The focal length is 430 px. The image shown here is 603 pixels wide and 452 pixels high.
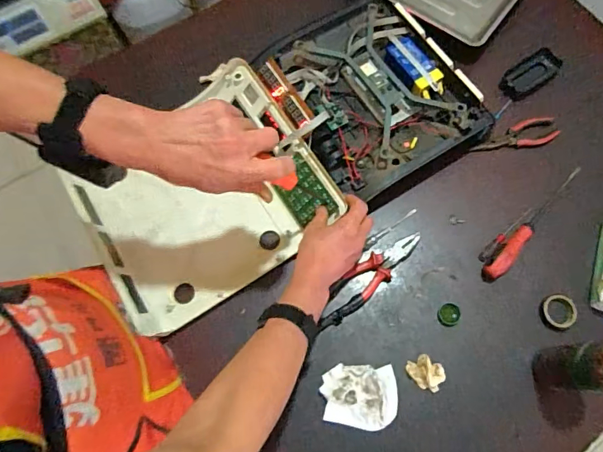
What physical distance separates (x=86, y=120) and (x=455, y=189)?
528 millimetres

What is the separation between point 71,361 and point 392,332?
1.319 feet

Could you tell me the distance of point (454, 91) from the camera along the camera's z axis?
2.294 feet

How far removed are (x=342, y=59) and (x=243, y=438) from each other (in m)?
0.583

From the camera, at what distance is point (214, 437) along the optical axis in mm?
383

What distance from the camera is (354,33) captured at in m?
0.746

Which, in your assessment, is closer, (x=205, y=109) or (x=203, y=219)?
(x=205, y=109)

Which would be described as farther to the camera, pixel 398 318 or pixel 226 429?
pixel 398 318

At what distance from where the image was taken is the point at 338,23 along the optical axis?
2.466 feet

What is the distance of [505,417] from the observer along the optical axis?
583 mm

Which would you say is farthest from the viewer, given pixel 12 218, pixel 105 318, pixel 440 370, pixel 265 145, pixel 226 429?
pixel 12 218

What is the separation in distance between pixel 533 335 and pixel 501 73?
0.452 metres

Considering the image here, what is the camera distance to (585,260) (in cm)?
63.8

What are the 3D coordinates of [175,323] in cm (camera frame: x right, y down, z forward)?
(-17.9, 14.0, 64.1)

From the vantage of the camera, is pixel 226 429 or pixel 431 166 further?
pixel 431 166

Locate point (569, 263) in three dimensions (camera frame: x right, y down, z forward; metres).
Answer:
(0.415, 0.058, 0.638)

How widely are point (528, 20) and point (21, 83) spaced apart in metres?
0.794

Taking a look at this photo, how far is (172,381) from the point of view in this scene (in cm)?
60.1

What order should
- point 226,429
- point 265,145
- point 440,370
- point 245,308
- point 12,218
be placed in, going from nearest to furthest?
point 226,429 < point 265,145 < point 440,370 < point 245,308 < point 12,218

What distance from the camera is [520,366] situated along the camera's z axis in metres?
0.596

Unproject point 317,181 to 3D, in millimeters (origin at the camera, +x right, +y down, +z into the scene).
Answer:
(25, -67, 656)

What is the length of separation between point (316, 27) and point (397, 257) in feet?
1.390

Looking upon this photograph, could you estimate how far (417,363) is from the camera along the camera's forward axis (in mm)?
604
